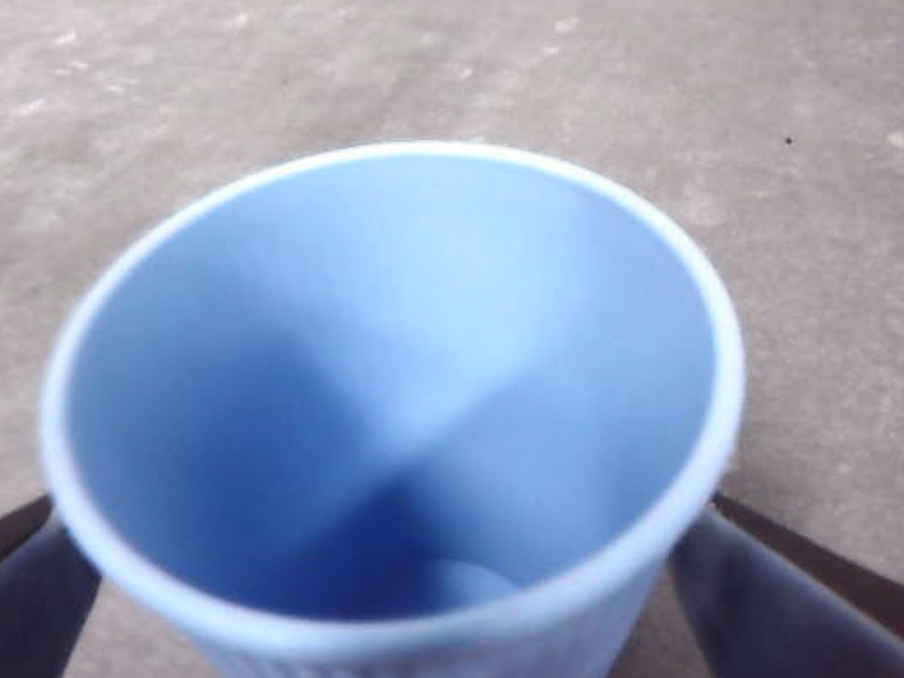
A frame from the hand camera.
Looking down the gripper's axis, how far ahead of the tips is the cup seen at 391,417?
17 millimetres
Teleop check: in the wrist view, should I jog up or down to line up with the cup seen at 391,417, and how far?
5 millimetres up
